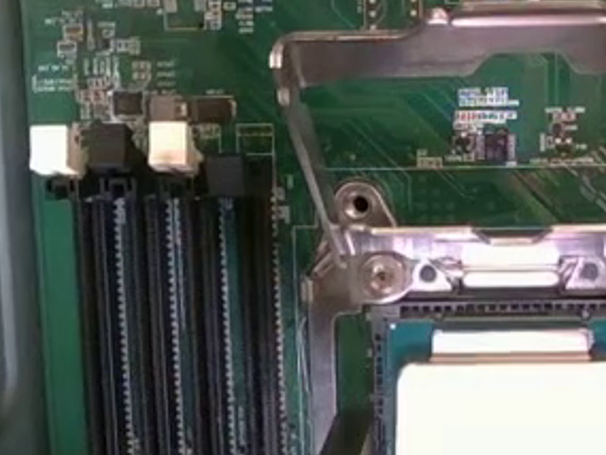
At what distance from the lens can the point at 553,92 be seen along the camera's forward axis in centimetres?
14.8

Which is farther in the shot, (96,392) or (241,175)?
(96,392)

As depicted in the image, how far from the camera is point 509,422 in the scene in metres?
0.150

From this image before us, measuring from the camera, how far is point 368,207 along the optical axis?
0.517 feet

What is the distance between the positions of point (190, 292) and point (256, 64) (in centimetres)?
4.4

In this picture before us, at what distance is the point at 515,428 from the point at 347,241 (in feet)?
0.151

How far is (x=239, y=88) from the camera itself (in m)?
0.159

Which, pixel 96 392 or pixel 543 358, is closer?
pixel 543 358

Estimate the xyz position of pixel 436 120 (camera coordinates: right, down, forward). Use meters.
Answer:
(0.025, -0.020, 0.153)

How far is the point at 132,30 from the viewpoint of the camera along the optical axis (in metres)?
0.162

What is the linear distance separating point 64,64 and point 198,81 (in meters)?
0.026

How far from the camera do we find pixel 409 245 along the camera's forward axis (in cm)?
15.1

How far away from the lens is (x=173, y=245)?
6.38 inches

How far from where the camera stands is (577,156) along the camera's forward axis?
14.9 cm

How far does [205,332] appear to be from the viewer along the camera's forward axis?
0.539 feet

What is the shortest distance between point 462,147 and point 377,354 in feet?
0.136

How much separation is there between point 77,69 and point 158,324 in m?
0.050

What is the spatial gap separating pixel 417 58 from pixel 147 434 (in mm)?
103

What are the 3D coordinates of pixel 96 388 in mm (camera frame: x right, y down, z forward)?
(-38, 30, 169)

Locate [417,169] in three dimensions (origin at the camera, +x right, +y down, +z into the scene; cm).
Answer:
(2.1, -1.1, 15.5)

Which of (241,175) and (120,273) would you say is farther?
(120,273)
